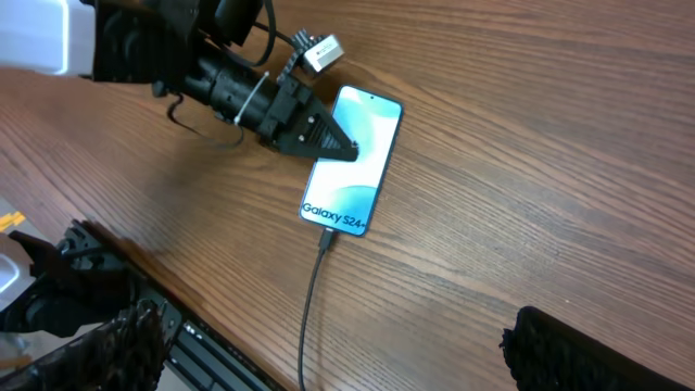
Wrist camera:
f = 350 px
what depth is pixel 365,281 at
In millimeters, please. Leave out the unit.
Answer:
382
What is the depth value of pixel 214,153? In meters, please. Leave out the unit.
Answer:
0.477
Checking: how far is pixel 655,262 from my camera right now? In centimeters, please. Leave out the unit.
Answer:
31.0
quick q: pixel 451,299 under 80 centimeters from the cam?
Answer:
yes
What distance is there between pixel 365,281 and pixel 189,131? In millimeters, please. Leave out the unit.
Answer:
326
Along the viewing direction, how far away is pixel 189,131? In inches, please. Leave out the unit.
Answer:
19.6
